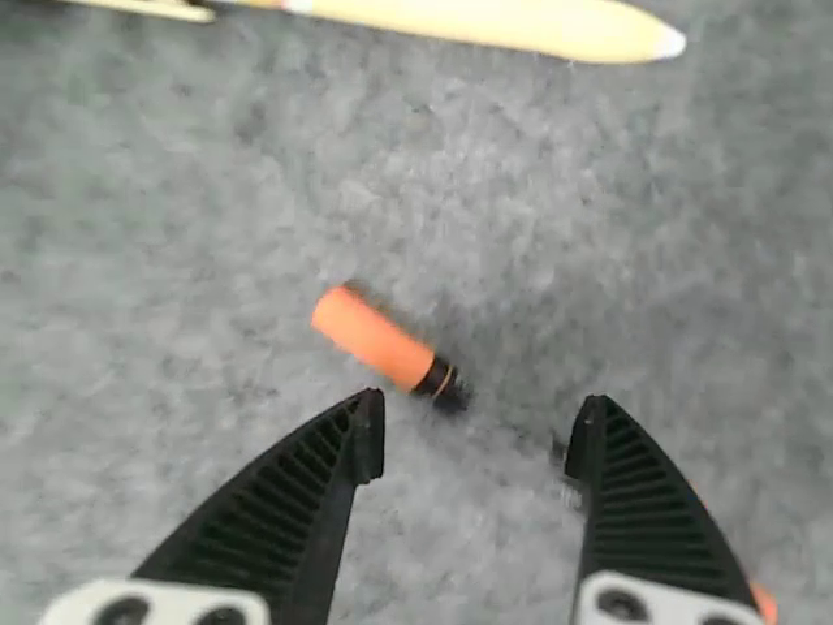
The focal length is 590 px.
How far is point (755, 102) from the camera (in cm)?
12.0
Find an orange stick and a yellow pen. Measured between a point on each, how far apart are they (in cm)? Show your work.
Orange stick: at (379, 341), depth ≈ 12.5 cm
Yellow pen: at (456, 20), depth ≈ 10.9 cm
Gap in the image plane ≈ 6.2 cm
Depth gap = 12.5 − 10.9 = 1.6 cm
Distance = √(gap in the image plane² + depth gap²) = √(6.2² + 1.6²) = 6.4 cm
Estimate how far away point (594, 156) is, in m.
0.12
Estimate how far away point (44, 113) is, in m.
0.11
